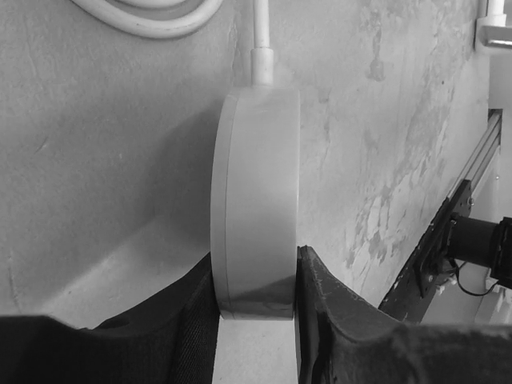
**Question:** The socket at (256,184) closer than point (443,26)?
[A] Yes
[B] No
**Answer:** [A]

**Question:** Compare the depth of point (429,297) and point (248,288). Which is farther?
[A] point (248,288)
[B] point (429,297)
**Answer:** [B]

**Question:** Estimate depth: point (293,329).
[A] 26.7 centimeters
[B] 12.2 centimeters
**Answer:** [A]

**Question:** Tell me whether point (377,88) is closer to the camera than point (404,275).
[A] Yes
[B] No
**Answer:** [A]

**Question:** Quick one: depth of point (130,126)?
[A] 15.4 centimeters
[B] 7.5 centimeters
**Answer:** [A]

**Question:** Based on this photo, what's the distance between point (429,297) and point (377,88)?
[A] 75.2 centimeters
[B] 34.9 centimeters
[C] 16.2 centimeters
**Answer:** [B]

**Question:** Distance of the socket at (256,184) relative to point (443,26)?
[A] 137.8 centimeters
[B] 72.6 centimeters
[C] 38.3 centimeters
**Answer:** [C]

